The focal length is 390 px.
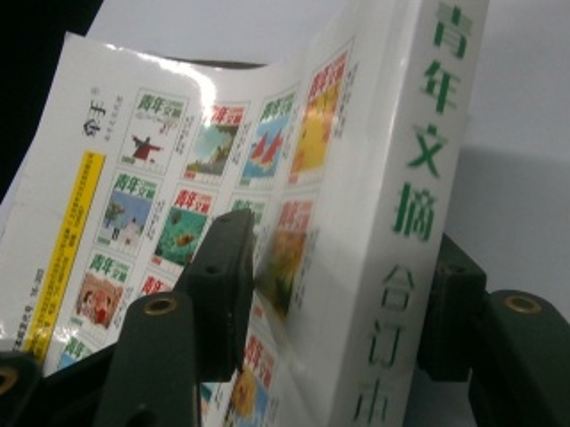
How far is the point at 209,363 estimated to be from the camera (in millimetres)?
76

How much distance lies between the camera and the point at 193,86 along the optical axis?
0.554 ft

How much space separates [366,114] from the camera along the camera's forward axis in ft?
0.230

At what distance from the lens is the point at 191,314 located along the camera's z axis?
6.5cm

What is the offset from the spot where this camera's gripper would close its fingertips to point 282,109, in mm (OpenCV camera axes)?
(-10, -40, 11)

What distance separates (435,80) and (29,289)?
183 mm

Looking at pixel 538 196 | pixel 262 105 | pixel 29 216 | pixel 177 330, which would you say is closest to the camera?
pixel 177 330

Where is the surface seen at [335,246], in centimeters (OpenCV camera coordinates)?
(0.9, 0.6, 7.2)

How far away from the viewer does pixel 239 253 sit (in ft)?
0.267

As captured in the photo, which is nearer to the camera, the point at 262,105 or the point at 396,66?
the point at 396,66

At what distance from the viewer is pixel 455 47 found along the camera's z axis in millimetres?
66

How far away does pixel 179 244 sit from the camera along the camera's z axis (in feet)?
0.515

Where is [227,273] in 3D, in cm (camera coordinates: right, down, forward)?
(-1.1, 1.1, 7.4)

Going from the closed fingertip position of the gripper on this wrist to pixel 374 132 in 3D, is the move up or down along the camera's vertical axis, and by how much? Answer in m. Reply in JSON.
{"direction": "up", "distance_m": 0.021}

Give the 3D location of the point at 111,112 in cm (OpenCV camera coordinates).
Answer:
(-7.7, -4.5, 17.2)

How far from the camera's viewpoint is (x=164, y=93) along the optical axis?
0.170m

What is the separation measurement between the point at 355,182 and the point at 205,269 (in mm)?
33

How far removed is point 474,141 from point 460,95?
6.9 centimetres

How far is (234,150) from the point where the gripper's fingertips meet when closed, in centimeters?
6.1

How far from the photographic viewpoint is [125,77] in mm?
172

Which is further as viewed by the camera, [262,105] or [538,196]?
[262,105]

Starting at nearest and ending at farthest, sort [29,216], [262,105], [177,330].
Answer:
1. [177,330]
2. [262,105]
3. [29,216]

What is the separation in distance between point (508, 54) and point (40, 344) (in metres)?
0.217

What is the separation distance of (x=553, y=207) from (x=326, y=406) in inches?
3.45

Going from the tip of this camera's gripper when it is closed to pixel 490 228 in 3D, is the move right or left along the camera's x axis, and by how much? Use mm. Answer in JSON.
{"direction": "right", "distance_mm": 53}

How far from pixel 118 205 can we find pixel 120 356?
126 millimetres
